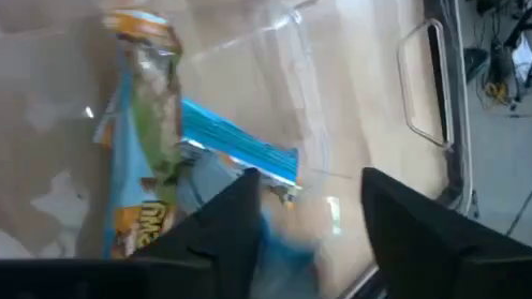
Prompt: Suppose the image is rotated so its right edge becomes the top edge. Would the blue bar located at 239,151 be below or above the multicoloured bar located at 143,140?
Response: Above.

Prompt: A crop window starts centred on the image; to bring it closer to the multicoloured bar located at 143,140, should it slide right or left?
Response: Left.

